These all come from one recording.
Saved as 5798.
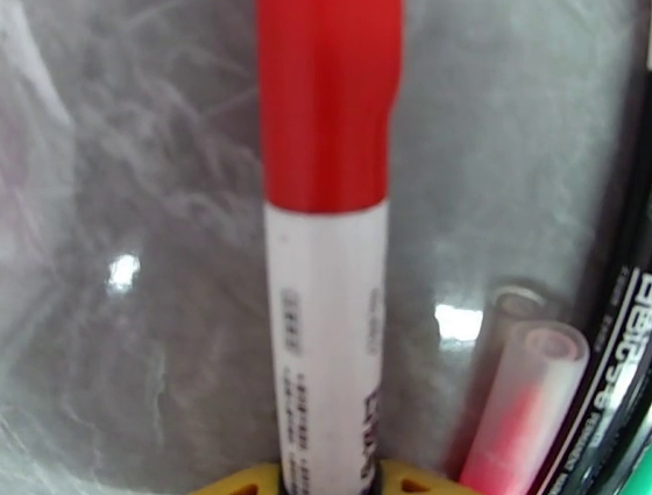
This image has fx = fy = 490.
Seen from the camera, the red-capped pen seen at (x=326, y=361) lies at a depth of 6.3 centimetres.
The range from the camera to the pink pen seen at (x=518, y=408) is 7.7 centimetres.
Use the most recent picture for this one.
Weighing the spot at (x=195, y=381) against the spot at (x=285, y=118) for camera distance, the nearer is the spot at (x=285, y=118).
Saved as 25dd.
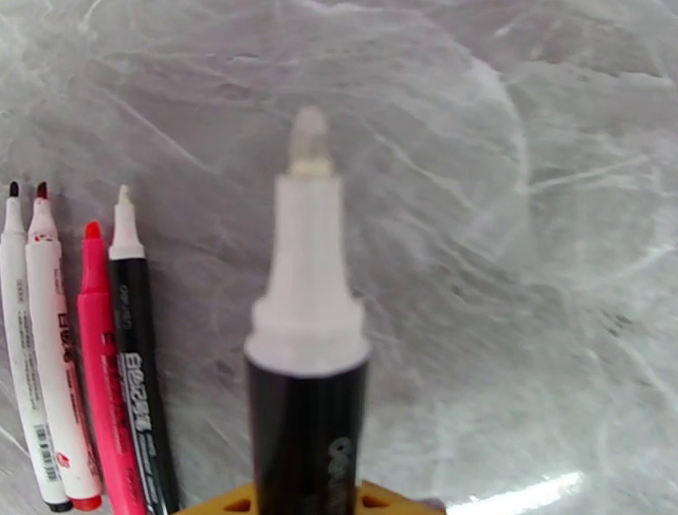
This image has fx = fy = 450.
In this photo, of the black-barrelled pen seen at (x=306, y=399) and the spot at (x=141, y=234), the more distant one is the spot at (x=141, y=234).
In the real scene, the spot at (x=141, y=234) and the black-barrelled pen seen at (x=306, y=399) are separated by 12.2 centimetres, point to point.
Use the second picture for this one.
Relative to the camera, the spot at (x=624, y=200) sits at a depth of 14.2 centimetres.
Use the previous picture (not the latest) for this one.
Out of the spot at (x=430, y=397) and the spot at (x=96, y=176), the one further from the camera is the spot at (x=430, y=397).
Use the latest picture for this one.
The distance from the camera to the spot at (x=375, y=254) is 14.5 centimetres.
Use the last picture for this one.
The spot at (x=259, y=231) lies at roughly 14.7 centimetres from the camera.
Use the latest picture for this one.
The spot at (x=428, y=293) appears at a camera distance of 14.4 centimetres.
